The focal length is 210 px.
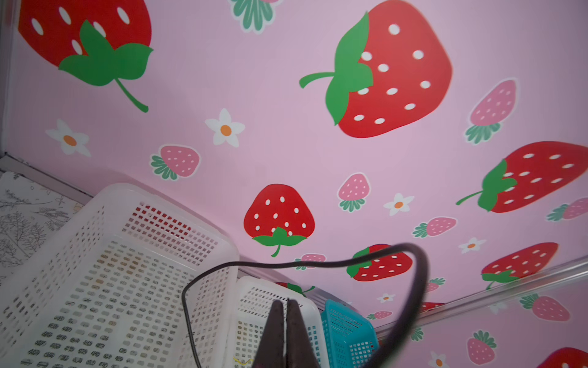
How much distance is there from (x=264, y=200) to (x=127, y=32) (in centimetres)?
31.7

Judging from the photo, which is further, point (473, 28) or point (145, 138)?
point (145, 138)

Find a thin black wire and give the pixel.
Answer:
(286,264)

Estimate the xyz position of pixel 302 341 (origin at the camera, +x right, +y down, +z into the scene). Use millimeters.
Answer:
(6, 46, 68)

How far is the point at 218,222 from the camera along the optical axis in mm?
479

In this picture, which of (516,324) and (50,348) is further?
(516,324)

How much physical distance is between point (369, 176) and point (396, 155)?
0.059m

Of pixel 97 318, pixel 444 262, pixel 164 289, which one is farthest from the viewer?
pixel 444 262

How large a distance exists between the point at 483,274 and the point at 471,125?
1.704 feet

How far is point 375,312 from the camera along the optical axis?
775 mm

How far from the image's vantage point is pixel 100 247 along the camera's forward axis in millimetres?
363

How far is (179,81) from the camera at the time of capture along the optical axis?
0.999 ft

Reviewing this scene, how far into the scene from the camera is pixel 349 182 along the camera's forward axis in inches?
16.61

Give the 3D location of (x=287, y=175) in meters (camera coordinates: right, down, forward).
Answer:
(0.003, -0.033, 0.408)

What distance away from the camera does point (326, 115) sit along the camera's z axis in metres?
0.339

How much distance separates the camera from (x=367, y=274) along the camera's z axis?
61.8cm

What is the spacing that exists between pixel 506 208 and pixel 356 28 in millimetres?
508

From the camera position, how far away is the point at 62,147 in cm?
35.8
